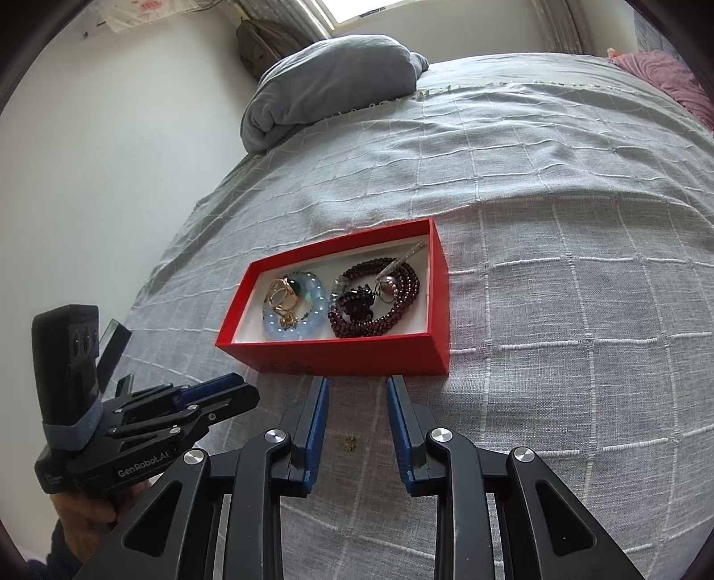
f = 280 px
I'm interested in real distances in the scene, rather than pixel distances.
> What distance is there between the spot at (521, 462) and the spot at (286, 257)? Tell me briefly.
I get 228 millimeters.
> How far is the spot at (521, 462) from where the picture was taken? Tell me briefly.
That's 62 millimeters.
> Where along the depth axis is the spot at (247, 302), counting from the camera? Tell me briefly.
Estimated at 242 millimeters.
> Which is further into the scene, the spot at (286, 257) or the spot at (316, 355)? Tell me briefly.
The more distant is the spot at (286, 257).
